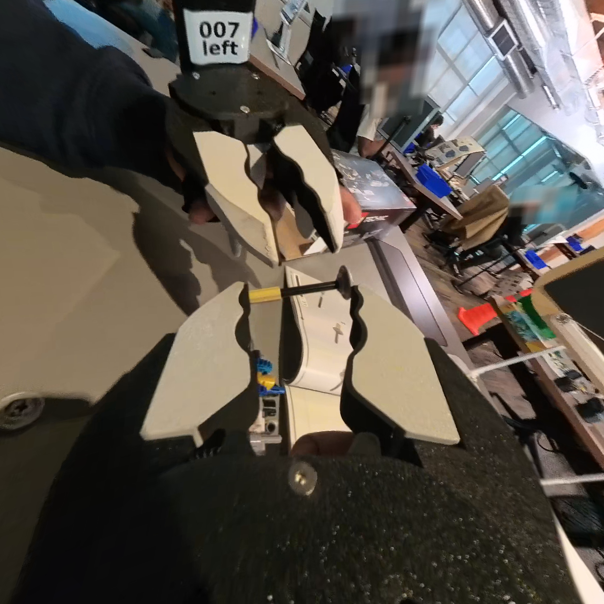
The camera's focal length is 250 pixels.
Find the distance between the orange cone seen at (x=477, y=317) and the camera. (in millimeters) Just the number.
2913
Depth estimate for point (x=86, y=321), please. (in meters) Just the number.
0.178
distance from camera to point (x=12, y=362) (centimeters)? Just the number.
14.7
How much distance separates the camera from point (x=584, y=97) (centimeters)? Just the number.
451.3
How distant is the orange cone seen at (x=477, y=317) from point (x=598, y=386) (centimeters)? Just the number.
309.9
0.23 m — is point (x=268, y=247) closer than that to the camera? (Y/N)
Y
